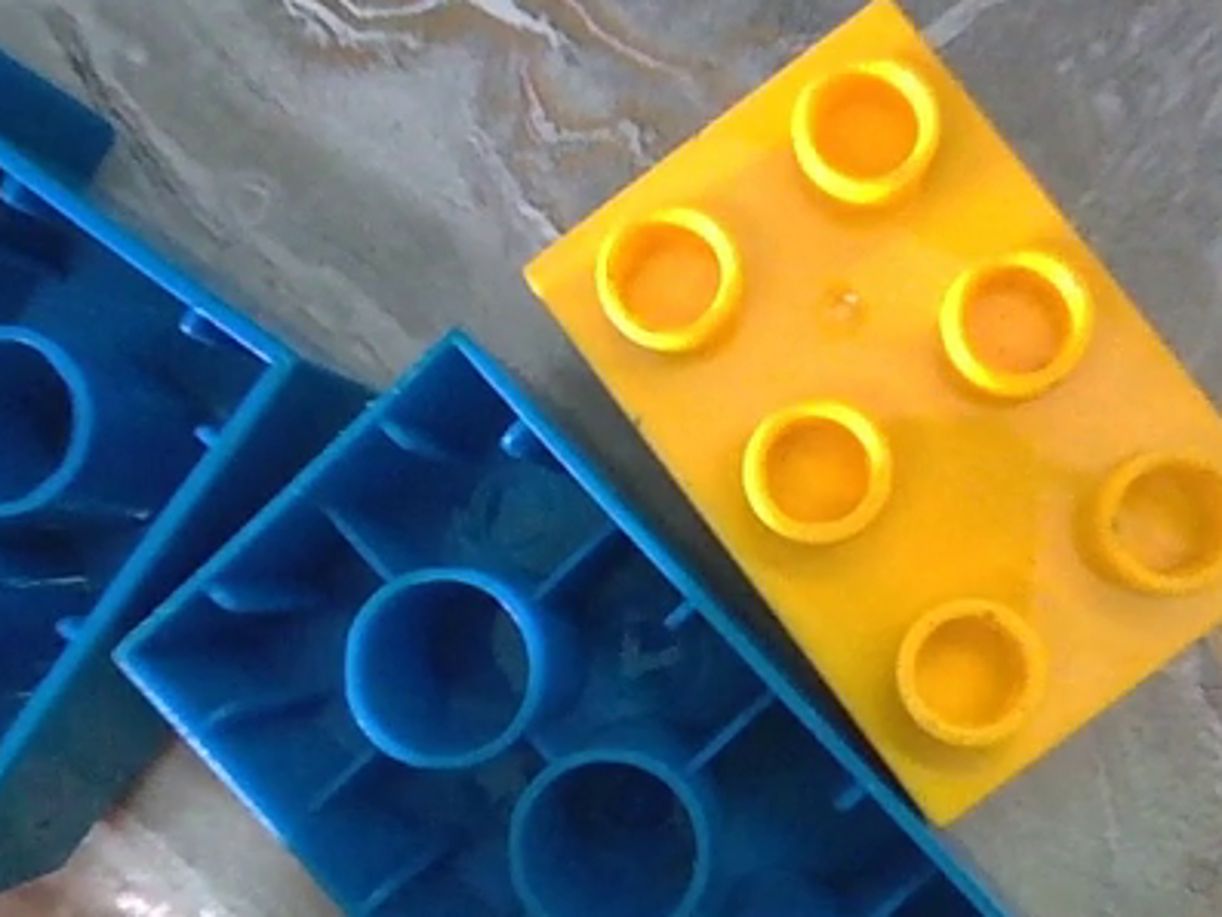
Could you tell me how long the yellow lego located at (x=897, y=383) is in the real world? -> Approximately 0.047 metres.
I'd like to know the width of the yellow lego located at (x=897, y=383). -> 0.031 metres or so.
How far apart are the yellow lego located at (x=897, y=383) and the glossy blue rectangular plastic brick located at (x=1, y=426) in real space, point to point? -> It's about 0.067 metres.
